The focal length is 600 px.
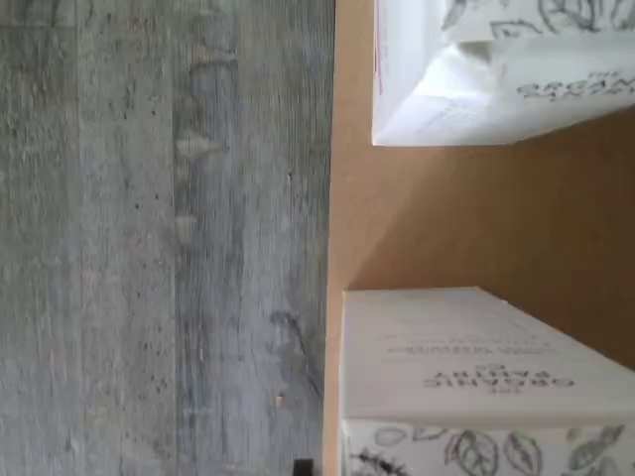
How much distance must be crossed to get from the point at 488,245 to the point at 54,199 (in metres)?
0.248

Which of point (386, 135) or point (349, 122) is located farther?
point (349, 122)

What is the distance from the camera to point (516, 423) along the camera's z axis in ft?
0.345

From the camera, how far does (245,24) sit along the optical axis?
0.348 metres

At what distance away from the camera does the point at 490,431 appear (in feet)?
0.339

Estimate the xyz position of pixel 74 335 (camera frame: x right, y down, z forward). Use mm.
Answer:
(-150, 52, 361)

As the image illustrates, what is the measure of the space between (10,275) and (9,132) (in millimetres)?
84

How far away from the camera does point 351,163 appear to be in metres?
0.286

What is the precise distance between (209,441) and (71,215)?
15.9cm

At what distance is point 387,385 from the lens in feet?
0.412

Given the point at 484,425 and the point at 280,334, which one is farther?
the point at 280,334

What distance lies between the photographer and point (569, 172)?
0.282 meters

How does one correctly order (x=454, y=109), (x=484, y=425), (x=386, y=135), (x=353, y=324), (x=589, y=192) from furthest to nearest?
(x=589, y=192), (x=386, y=135), (x=353, y=324), (x=454, y=109), (x=484, y=425)

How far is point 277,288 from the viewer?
361 millimetres

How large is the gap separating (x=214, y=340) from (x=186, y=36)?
0.180 m

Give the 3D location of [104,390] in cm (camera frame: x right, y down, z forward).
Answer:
(-13.4, 8.5, 36.4)

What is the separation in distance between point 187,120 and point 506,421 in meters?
0.291

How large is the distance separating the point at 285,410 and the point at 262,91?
0.192 metres

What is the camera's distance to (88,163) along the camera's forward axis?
35.2 centimetres

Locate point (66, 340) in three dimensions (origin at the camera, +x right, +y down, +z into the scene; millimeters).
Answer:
(-155, 55, 361)

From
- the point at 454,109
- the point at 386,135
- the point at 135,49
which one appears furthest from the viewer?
the point at 135,49

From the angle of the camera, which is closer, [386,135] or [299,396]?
[386,135]

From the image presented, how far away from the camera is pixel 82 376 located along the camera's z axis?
14.28 inches
